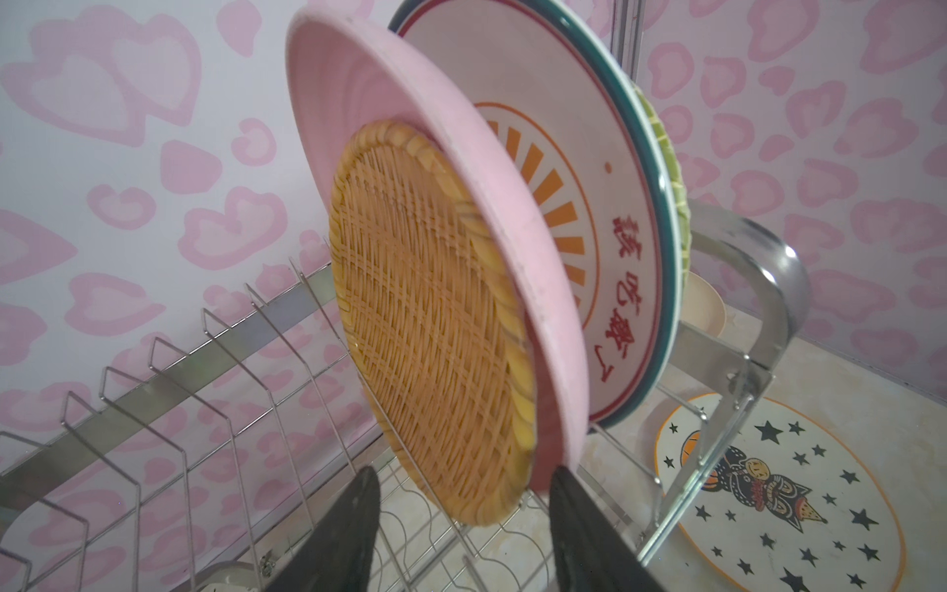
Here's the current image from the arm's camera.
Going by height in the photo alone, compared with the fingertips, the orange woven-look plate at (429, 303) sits higher.
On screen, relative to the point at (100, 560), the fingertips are higher.
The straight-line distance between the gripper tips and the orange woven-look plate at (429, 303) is 78 millimetres.
